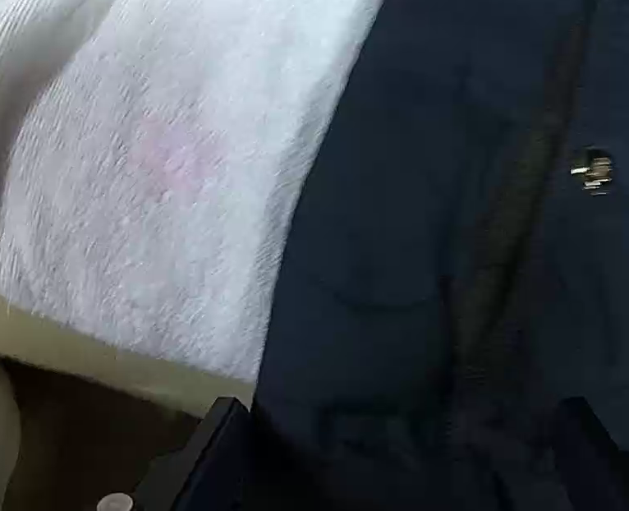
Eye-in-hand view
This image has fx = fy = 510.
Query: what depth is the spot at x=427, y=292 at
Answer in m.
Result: 0.119 m
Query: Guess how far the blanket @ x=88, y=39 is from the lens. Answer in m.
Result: 0.120 m
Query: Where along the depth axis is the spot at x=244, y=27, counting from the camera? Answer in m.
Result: 0.127 m
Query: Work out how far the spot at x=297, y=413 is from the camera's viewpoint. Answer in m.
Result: 0.119 m
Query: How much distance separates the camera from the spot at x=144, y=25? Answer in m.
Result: 0.123 m
